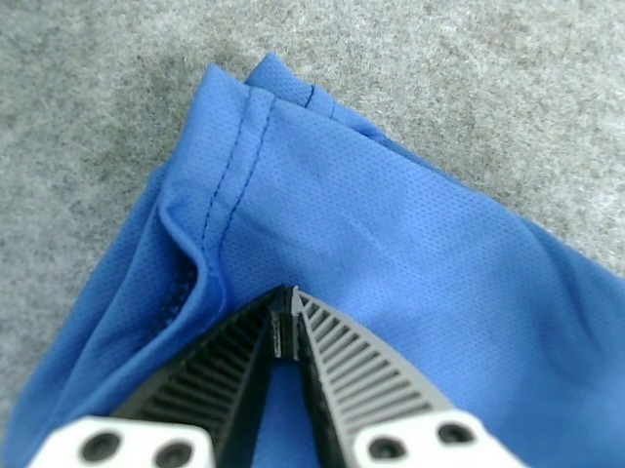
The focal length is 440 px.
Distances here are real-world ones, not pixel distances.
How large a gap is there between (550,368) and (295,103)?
13.6cm

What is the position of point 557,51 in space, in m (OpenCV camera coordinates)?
(0.097, -0.069, 0.172)

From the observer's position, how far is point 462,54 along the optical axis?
169 mm

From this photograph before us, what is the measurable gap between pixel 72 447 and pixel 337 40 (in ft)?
0.489

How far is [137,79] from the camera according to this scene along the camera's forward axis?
156 mm

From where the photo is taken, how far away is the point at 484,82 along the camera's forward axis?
0.169m

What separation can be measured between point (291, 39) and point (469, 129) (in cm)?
7.5

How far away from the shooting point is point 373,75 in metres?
0.166

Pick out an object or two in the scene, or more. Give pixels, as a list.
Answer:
- blue shirt (391,253)

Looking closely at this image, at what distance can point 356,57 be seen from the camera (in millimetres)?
165

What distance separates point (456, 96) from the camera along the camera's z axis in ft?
0.553

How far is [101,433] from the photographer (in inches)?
2.89

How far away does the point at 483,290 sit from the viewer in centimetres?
16.8

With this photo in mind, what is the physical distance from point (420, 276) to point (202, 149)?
0.091m

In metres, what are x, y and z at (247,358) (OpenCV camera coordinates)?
(-0.013, 0.029, 0.102)
